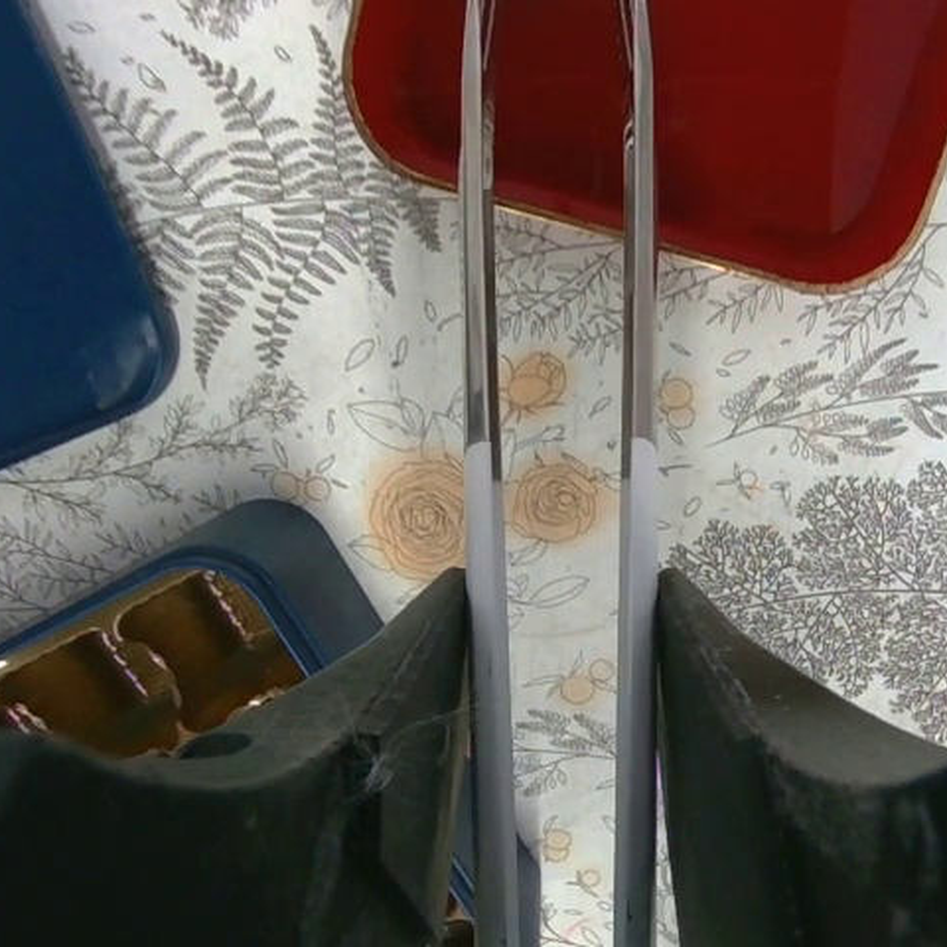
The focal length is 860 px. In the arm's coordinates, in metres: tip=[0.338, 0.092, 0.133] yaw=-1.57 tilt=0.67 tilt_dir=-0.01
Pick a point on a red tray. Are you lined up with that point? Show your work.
Red tray: at (746, 139)
Going straight down, the gripper lands at: (561, 458)
Error right in the image ≈ 0.055 m
Error up in the image ≈ 0.097 m
Image right, in the arm's axes = (cos(yaw), sin(yaw)) = (cos(-1.57), sin(-1.57)) = (0.001, -1.000)
Image up, in the arm's axes = (-sin(yaw), cos(yaw)) = (1.000, 0.001)
Move = error right × image right + error up × image up = 0.055 × (0.001, -1.000) + 0.097 × (1.000, 0.001) = (0.097, -0.055) m
Target = tip + move = (0.338, 0.092) + (0.097, -0.055) = (0.435, 0.037) m
Length of the move = √(0.097² + (-0.055)²) = 0.112 m
Lined up (within 0.02 m)? 0.112 ≥ 0.02, so no
